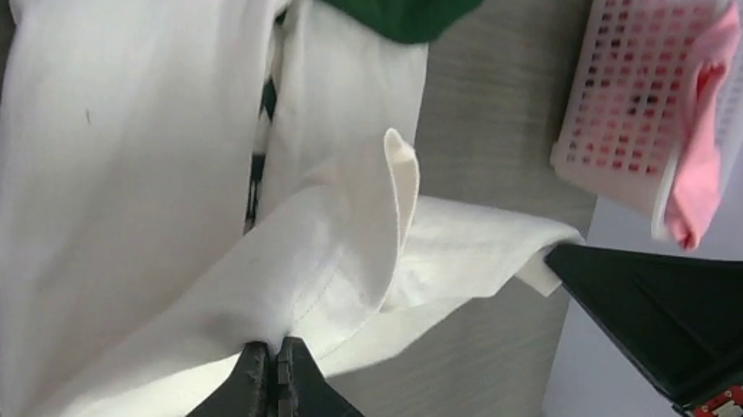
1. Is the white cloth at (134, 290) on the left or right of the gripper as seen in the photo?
left
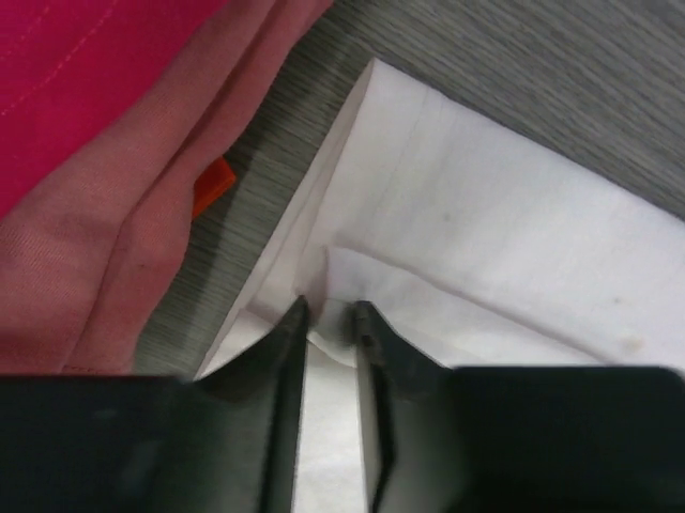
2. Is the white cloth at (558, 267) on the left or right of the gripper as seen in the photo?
right
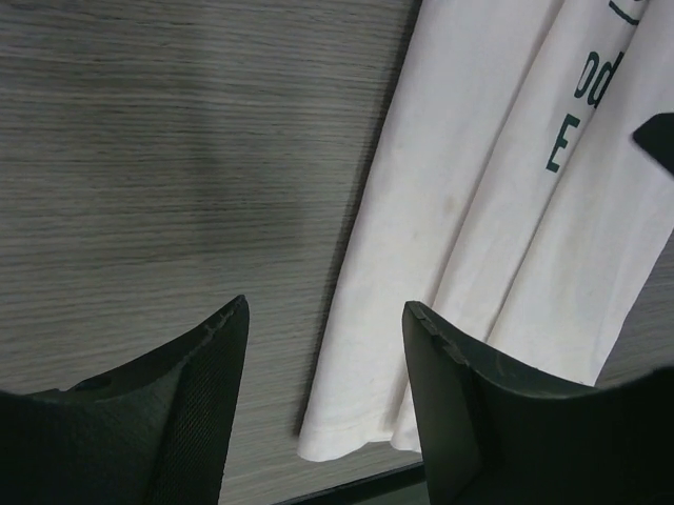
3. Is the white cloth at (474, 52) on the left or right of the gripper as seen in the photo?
right
